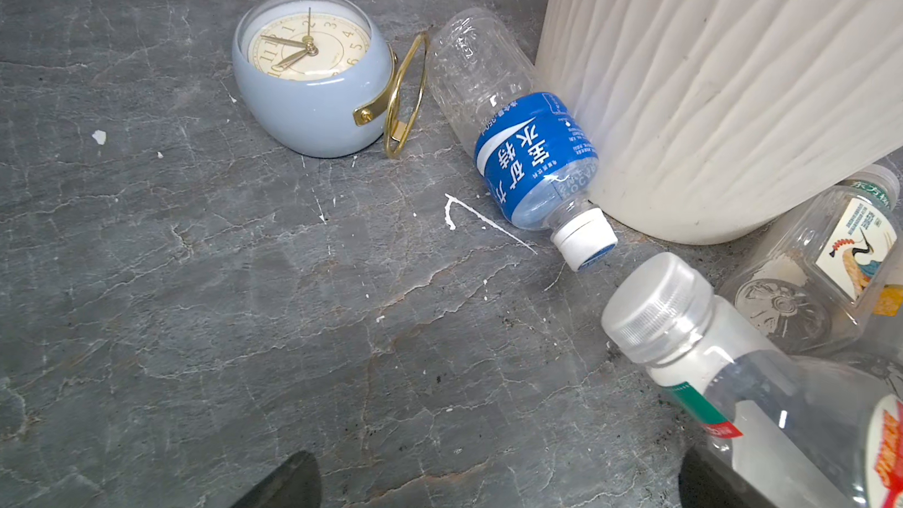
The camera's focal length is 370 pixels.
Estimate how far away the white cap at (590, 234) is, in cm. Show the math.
Real span ≈ 3.0 cm
Endpoints: (562, 253), (608, 223)
Apparent span = √((608 - 562)² + (253 - 223)²) = 55 px
Distance = focal length · real span / apparent span = 370 · 3.0 / 55 = 20.2 cm
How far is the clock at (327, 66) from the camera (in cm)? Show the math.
Real span ≈ 9.1 cm
Endpoints: (293, 150), (354, 4)
Apparent span = √((354 - 293)² + (150 - 4)²) = 158 px
Distance = focal length · real span / apparent span = 370 · 9.1 / 158 = 21.3 cm
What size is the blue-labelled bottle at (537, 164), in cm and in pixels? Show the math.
Real span ≈ 16.5 cm
Endpoints: (444, 24), (599, 257)
Apparent span = √((599 - 444)² + (257 - 24)²) = 280 px
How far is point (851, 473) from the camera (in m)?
0.12
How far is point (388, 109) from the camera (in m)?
0.23
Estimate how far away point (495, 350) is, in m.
0.21
